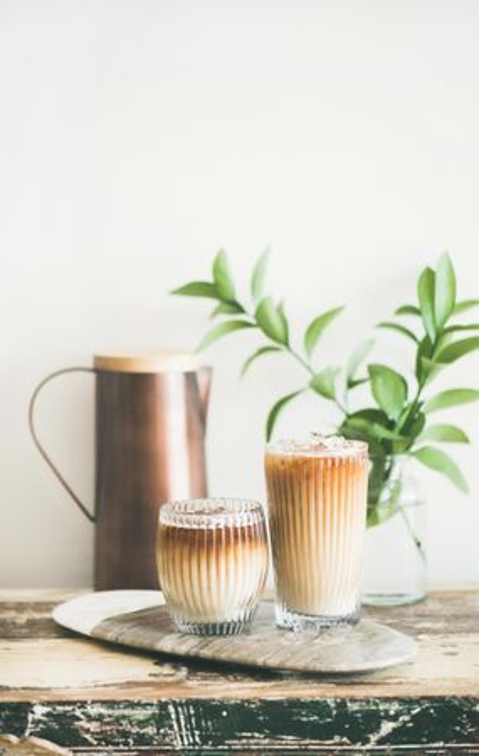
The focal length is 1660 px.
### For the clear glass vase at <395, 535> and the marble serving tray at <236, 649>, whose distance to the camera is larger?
clear glass vase

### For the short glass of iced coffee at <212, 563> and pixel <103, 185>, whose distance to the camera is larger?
pixel <103, 185>

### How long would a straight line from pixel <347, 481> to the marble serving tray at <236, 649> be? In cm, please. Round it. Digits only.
16

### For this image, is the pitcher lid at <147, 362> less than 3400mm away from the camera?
yes

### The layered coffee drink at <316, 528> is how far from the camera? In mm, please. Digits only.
1324

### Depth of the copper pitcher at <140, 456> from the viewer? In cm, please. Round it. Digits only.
147

